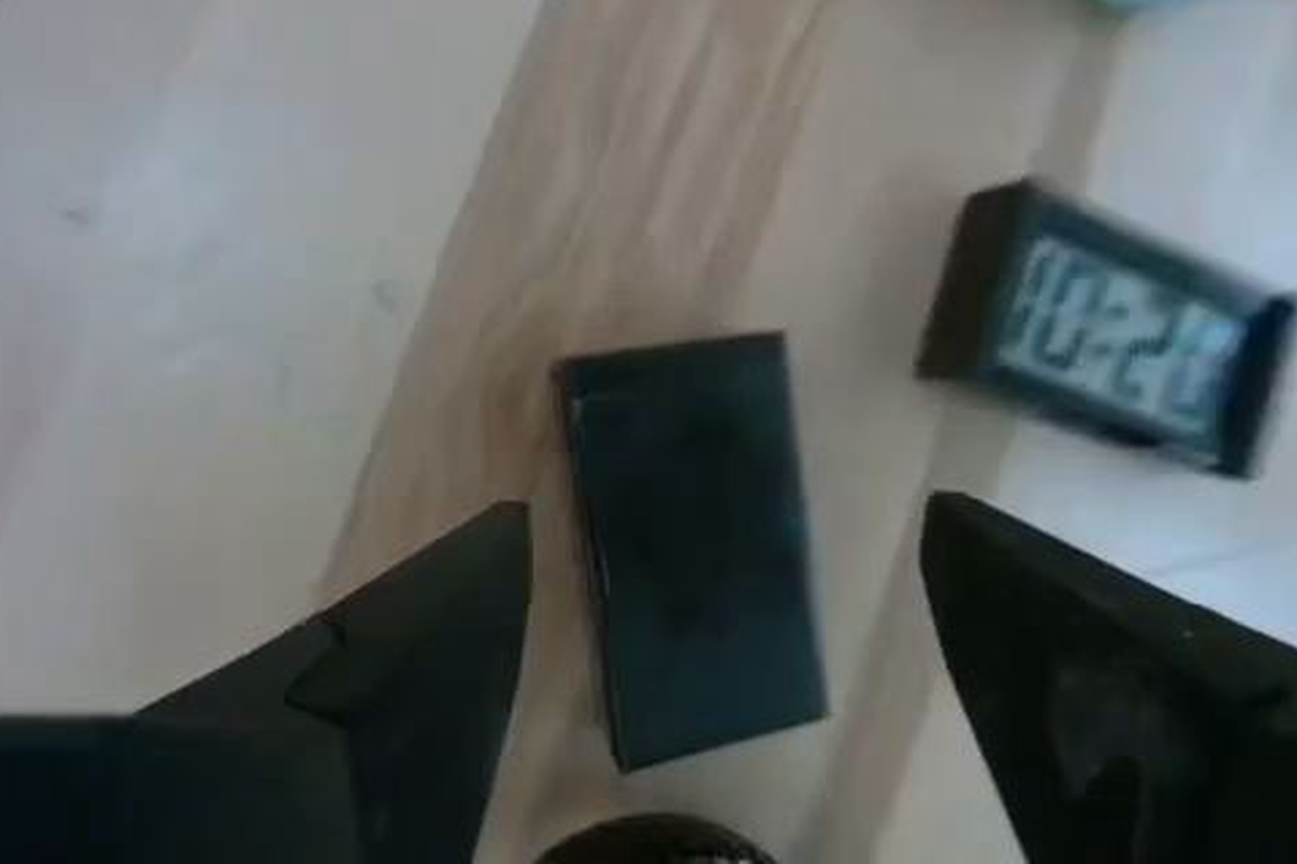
Operator: What is the depth value of the small clock?
Robot: approximately 15.3 centimetres
Operator: What would a ruler say the small clock is, lengthwise?
Robot: approximately 6.4 centimetres
Operator: 2.2 centimetres wide hole, the small clock pass or not
(Y/N)
Robot: N
